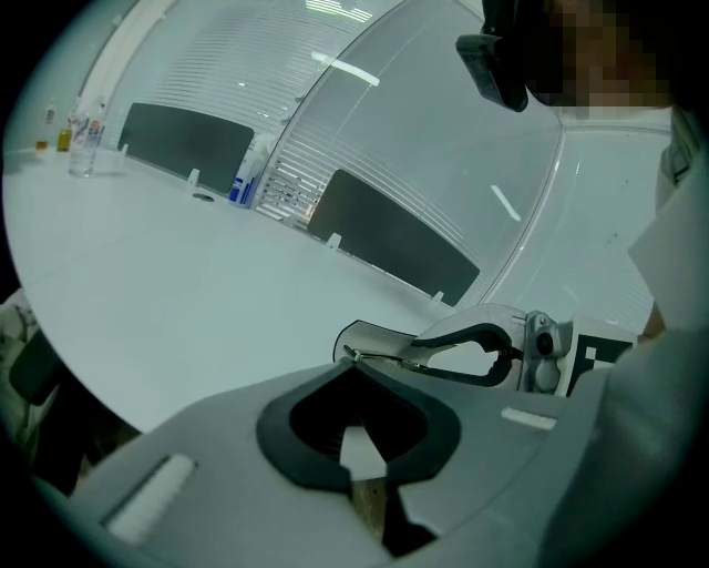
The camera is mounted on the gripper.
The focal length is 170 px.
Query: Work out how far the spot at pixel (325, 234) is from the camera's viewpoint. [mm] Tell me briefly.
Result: Depth: 558 mm.
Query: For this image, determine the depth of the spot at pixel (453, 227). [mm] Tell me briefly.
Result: That's 645 mm.
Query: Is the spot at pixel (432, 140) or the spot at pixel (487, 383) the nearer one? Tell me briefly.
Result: I'd say the spot at pixel (487, 383).
